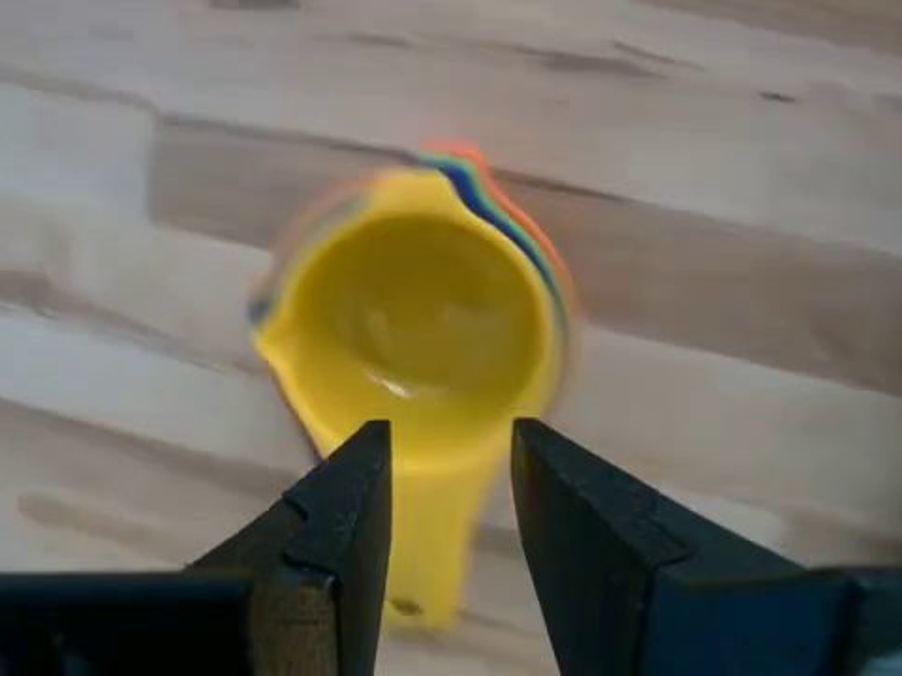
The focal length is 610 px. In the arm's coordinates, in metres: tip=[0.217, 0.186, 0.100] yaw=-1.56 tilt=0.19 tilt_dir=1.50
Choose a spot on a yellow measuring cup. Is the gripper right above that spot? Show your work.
Yellow measuring cup: pixel (403, 312)
Where the gripper would land: (484, 313)
Error right in the picture: about -0.026 m
Error up in the picture: about -0.002 m
Picture right, in the arm's axes = (cos(yaw), sin(yaw)) = (cos(-1.56), sin(-1.56)) = (0.011, -1.000)
Picture up, in the arm's axes = (-sin(yaw), cos(yaw)) = (1.000, 0.011)
Move = error right * picture right + error up * picture up = -0.026 * (0.011, -1.000) + (-0.002) * (1.000, 0.011) = (-0.002, 0.026) m
Goal = tip + move = (0.217, 0.186) + (-0.002, 0.026) = (0.215, 0.212) m
Distance to move = sqrt((-0.002)^2 + 0.026^2) = 0.026 m
Lined up (within 0.02 m)? 0.026 >= 0.02, so no
